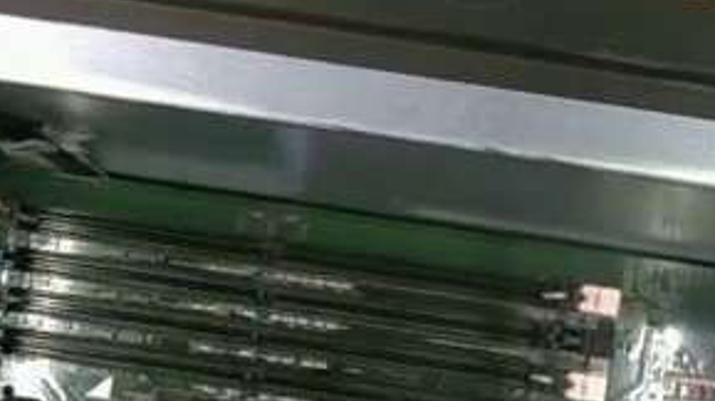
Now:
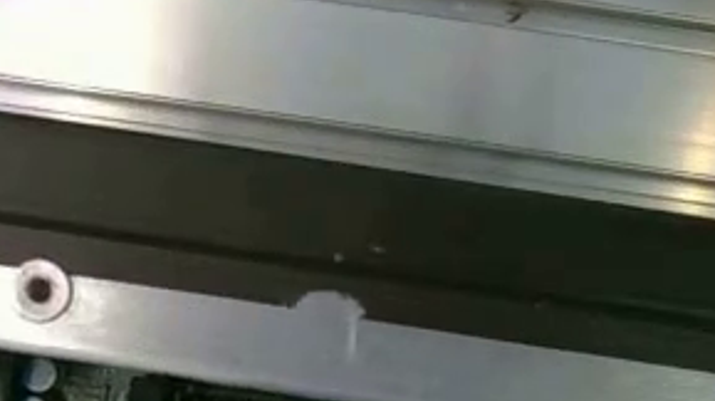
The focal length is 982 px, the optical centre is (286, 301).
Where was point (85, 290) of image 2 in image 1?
out of view
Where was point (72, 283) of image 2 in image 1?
out of view
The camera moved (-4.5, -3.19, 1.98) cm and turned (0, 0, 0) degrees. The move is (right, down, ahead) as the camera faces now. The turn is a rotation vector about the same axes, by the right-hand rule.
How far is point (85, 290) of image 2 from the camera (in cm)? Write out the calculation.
In image 1: out of view, so can't triangulate
Estimated depth ≈ 7.9 cm
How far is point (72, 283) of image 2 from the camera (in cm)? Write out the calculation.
In image 1: out of view, so can't triangulate
Estimated depth ≈ 7.9 cm
